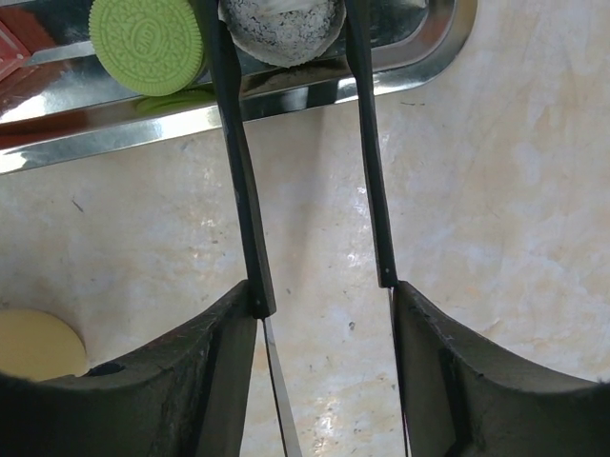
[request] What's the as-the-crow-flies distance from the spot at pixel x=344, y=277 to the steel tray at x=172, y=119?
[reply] Approximately 12 centimetres
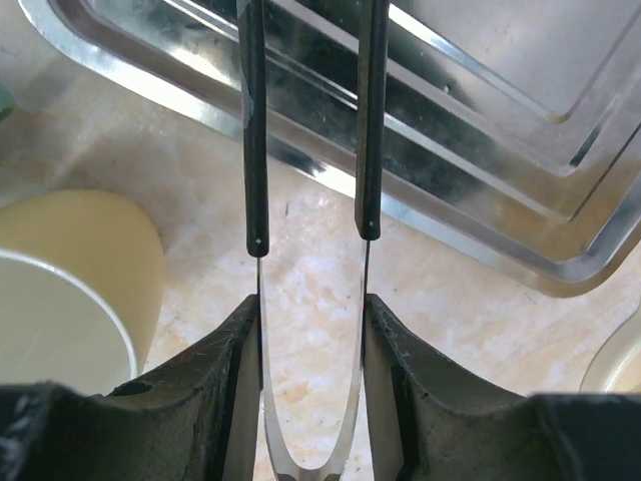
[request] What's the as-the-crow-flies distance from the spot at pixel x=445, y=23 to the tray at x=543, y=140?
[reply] Approximately 9 centimetres
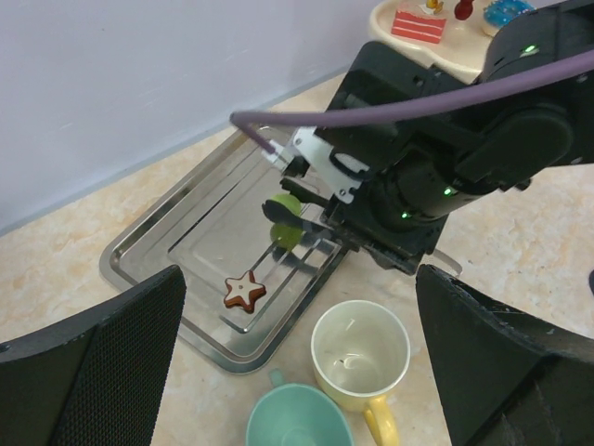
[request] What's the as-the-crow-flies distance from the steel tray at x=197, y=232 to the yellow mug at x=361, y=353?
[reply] Approximately 26 centimetres
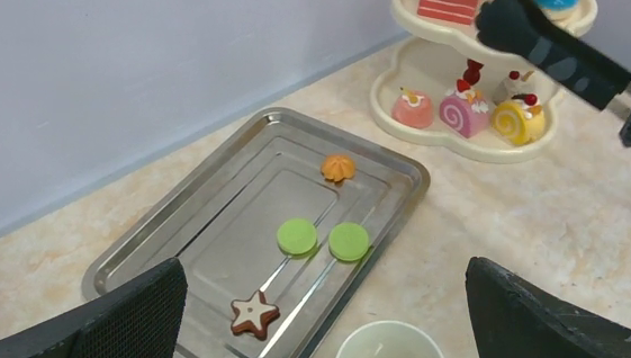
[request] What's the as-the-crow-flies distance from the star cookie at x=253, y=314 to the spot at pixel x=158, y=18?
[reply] Approximately 36 centimetres
